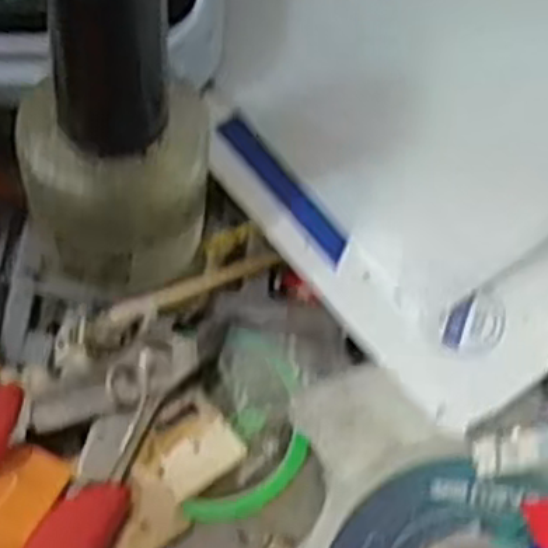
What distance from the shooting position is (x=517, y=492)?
15.5 cm

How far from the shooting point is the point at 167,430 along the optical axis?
7.31 inches

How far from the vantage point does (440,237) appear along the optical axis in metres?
0.190

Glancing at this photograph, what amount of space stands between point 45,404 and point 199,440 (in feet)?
0.096

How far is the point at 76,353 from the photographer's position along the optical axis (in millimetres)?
191

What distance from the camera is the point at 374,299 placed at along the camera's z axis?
184 millimetres

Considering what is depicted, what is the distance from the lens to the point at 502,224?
192 millimetres

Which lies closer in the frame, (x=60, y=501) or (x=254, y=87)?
(x=60, y=501)

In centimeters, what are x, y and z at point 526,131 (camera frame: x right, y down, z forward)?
(4.7, -2.7, 19.7)

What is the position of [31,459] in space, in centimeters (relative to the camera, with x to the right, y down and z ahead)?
(-4.3, 3.3, 17.6)

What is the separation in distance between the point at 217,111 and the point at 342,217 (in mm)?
33

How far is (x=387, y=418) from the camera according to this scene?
177 millimetres

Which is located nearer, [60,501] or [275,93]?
[60,501]

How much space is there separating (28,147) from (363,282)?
0.209ft

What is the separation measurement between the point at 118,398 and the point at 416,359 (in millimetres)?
54

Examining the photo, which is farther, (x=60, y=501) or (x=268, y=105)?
(x=268, y=105)

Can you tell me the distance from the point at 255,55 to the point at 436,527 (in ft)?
0.322

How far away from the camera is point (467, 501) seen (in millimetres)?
153

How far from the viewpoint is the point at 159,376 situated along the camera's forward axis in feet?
0.606

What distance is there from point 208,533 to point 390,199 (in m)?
0.070

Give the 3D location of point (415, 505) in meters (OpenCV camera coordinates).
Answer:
(0.021, 0.035, 0.152)
